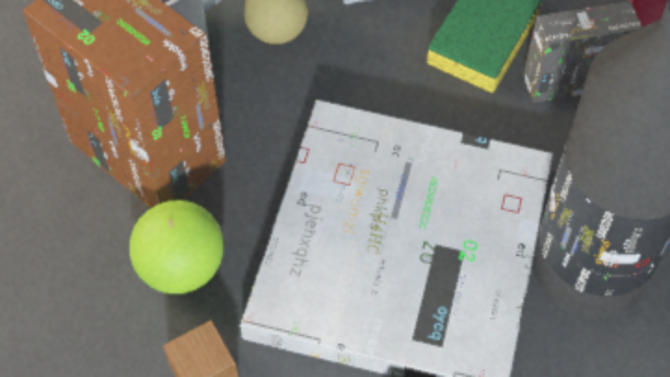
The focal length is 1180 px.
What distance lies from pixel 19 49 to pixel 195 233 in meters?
0.262

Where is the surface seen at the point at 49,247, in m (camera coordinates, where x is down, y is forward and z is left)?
(0.043, 0.888, 0.210)

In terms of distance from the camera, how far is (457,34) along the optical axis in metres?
0.953

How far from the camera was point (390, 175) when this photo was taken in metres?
0.887

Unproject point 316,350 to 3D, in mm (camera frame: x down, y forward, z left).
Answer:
(112, 833, 13)

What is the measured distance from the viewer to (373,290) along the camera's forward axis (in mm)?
842

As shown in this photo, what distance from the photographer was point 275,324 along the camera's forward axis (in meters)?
0.830

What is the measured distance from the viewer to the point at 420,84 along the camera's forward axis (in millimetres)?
959

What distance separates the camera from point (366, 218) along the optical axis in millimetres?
870

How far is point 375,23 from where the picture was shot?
98.9 centimetres

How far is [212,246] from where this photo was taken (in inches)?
32.92

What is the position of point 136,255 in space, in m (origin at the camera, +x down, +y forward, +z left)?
(0.046, 0.834, 0.137)

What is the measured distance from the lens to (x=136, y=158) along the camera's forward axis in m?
0.840
